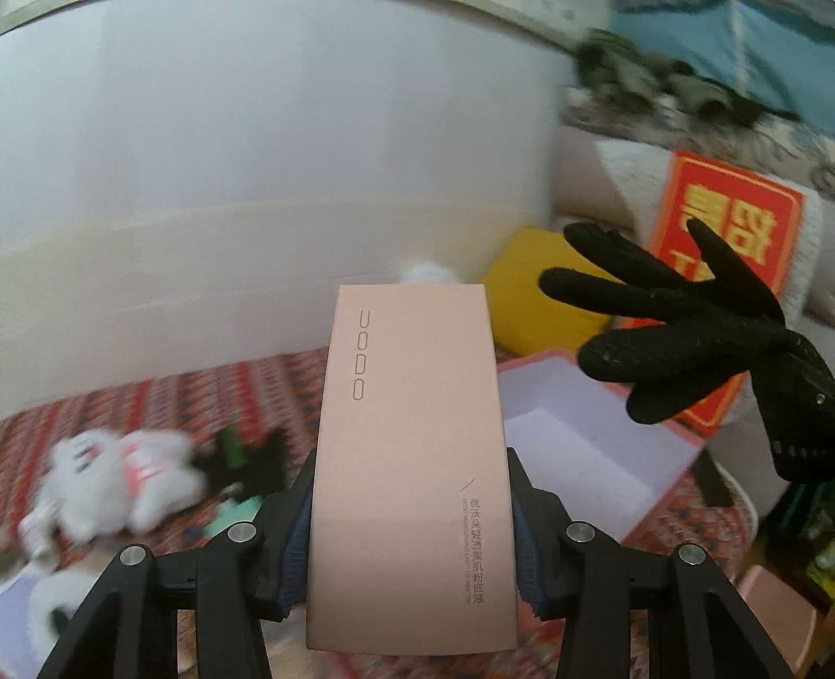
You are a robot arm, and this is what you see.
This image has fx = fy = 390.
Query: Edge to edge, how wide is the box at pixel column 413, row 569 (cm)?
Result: About 4.6 centimetres
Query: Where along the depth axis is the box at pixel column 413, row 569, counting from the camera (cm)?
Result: About 7.5 centimetres
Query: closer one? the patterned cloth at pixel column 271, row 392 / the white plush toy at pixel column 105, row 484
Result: The white plush toy
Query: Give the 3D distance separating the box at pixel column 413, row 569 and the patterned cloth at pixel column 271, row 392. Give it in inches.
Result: About 24.6 inches
